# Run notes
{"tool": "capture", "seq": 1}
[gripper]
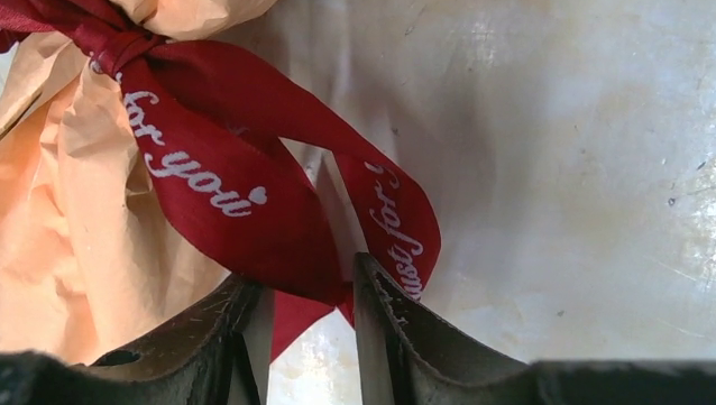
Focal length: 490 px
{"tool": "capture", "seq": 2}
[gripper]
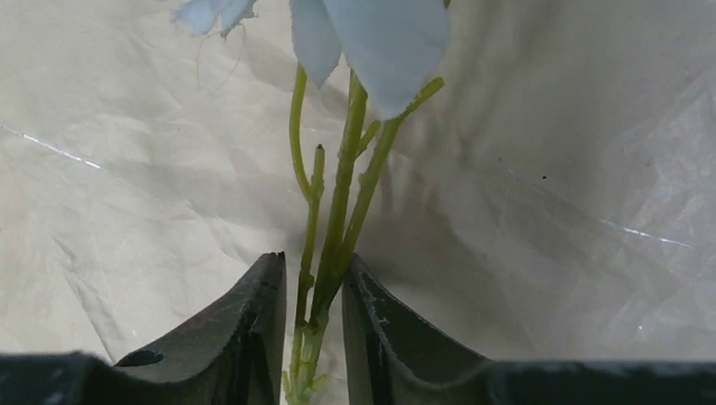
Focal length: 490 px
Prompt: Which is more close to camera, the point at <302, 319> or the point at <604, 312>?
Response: The point at <604, 312>.

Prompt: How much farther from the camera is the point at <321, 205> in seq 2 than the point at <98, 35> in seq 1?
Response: 3.9cm.

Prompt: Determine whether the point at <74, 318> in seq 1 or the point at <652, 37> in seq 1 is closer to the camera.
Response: The point at <652, 37> in seq 1.

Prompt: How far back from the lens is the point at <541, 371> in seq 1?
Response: 3.4cm.

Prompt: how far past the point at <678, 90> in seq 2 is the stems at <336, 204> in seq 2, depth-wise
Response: 3.3cm.

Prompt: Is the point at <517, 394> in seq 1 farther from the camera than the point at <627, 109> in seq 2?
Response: No.

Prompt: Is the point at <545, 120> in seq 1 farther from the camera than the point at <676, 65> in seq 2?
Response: Yes.

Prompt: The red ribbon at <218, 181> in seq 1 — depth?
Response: 10.2cm.

